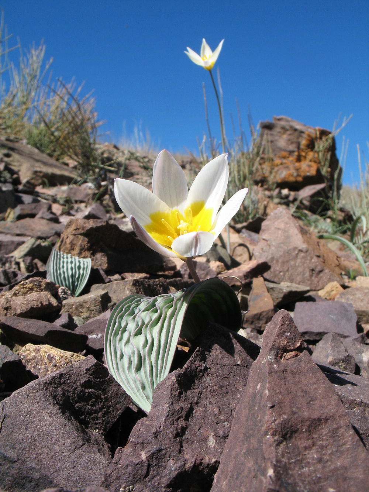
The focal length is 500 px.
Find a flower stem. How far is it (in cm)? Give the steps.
Pixel: (223, 149)
Opposite edges: (210, 69), (229, 253)
Apparent span = √((229 − 210)² + (253 − 69)²) = 185 px
Physical span ≈ 18.3 cm
Depth = focal length × physical span ÷ apparent span = 500 × 18.3 ÷ 185 = 49.5 cm
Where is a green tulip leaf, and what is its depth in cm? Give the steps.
Pixel: (161, 332)
Opposite edges: (109, 371), (227, 284)
Apparent span = √((227 − 109)² + (371 − 284)²) = 147 px
Physical span ≈ 7.4 cm
Depth = focal length × physical span ÷ apparent span = 500 × 7.4 ÷ 147 = 25.2 cm
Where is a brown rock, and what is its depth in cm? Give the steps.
Pixel: (110, 247)
Opposite edges: (63, 233), (175, 269)
Apparent span = √((175 − 63)² + (269 − 233)²) = 118 px
Physical span ≈ 10.0 cm
Depth = focal length × physical span ÷ apparent span = 500 × 10.0 ÷ 118 = 42.4 cm
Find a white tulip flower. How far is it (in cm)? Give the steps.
Pixel: (179, 207)
Opposite edges: (125, 213), (243, 199)
Apparent span = √((243 − 125)² + (213 − 199)²) = 119 px
Physical span ≈ 6.6 cm
Depth = focal length × physical span ÷ apparent span = 500 × 6.6 ÷ 119 = 27.7 cm
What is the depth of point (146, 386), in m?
0.246
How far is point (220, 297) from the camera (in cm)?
26.7
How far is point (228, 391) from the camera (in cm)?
24.5
